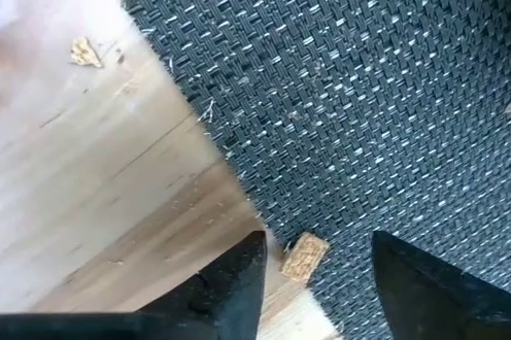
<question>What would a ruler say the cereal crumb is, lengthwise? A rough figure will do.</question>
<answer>20mm.</answer>
